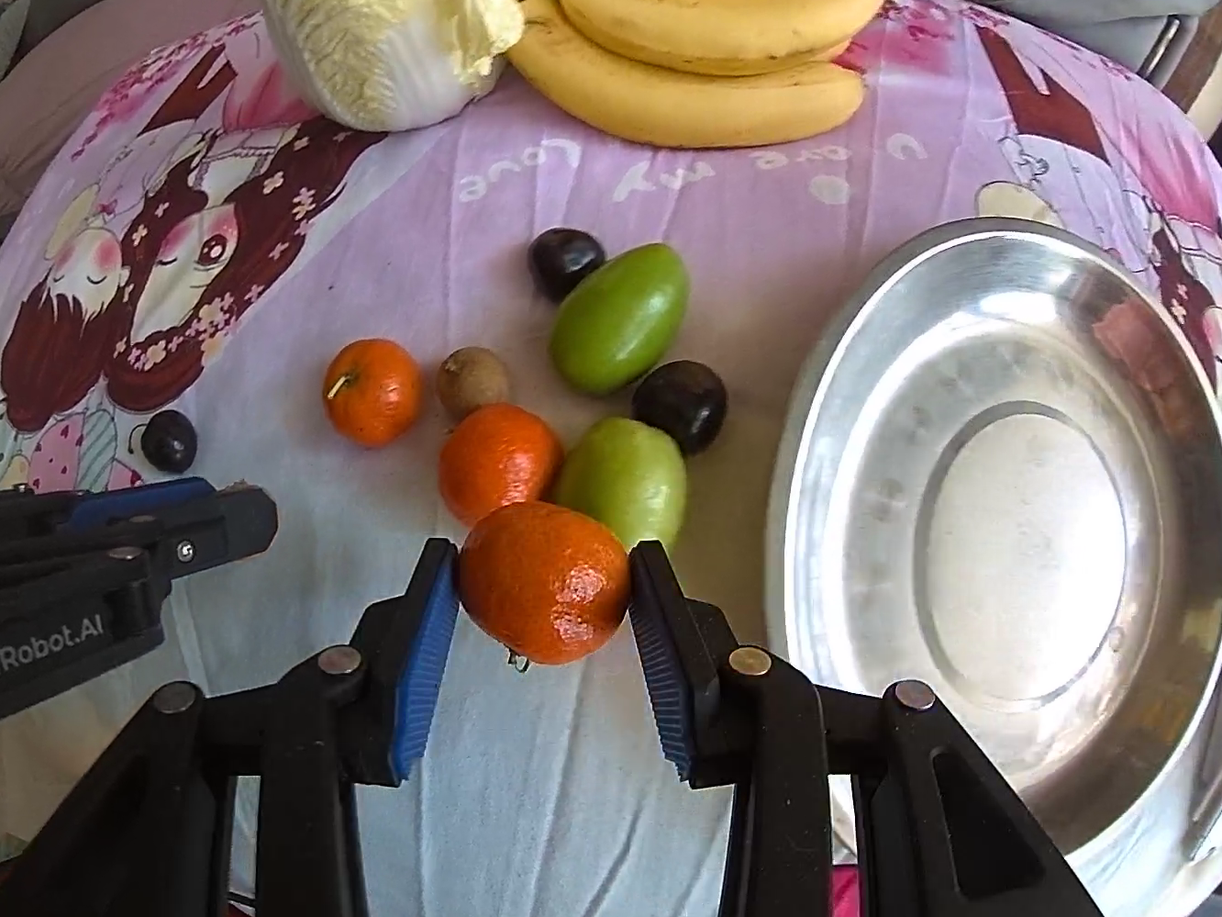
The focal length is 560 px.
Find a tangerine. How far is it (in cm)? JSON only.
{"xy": [538, 572], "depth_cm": 10.3}
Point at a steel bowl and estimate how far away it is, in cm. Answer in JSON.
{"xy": [1008, 502], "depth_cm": 14.6}
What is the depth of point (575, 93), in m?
0.211
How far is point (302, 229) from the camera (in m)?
0.247
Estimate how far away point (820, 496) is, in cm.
15.3
